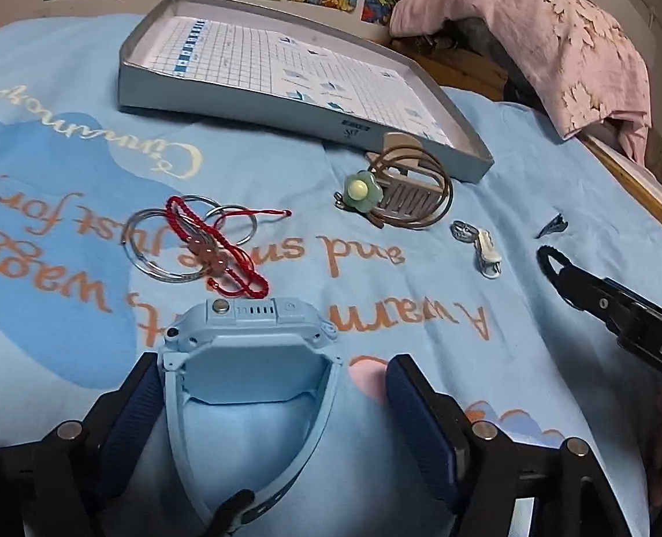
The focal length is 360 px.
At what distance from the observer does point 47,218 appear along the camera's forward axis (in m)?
0.116

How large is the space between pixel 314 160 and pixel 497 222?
15.9 cm

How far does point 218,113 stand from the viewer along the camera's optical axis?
230 millimetres

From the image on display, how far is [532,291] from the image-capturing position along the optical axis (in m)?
0.206

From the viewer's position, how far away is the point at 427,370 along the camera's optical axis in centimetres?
12.5

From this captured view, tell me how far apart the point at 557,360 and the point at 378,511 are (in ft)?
0.437

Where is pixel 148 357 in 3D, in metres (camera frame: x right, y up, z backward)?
(-0.052, -0.026, -0.091)

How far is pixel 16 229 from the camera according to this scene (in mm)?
103

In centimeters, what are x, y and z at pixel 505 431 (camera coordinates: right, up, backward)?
(6.6, -5.8, -11.0)

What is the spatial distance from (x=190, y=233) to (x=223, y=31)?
319mm

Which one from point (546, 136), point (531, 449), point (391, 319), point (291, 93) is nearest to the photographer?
point (531, 449)

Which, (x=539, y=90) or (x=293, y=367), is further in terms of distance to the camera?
(x=539, y=90)

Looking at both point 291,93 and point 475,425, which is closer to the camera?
point 475,425

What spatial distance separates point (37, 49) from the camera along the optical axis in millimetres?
195

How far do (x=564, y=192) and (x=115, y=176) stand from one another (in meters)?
0.413

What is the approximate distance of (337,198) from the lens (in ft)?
0.715

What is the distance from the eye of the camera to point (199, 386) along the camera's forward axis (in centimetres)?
9.3

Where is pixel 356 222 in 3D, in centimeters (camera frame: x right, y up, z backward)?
(1.5, 2.6, -20.4)

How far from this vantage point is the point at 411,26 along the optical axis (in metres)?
0.886

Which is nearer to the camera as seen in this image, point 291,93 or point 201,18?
point 291,93

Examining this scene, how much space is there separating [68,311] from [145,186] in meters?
0.098

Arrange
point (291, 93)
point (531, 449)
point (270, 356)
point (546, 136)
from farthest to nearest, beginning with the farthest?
point (546, 136)
point (291, 93)
point (270, 356)
point (531, 449)

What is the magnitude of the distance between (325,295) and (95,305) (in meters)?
0.089
